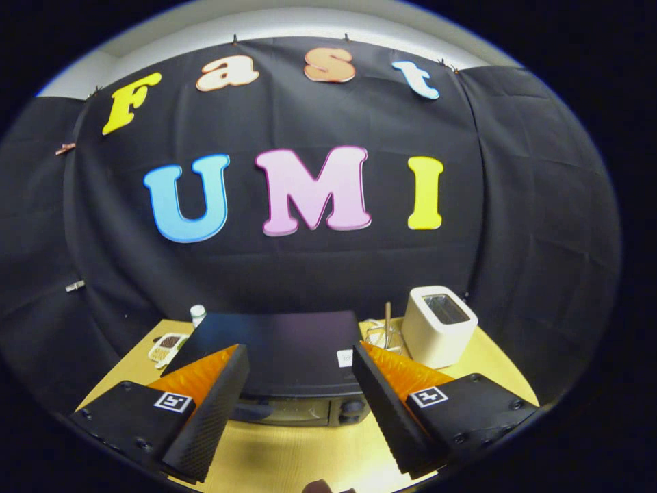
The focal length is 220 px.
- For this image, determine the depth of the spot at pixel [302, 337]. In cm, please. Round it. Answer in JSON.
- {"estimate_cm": 35}
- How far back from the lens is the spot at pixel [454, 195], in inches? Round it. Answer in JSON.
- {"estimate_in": 33}
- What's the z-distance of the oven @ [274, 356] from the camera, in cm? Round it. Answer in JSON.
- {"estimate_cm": 29}
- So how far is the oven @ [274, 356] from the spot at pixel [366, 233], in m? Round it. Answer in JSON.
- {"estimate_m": 0.61}
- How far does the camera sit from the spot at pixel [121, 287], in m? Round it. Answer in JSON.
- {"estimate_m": 0.62}
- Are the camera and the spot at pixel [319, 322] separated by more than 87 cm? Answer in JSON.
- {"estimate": false}
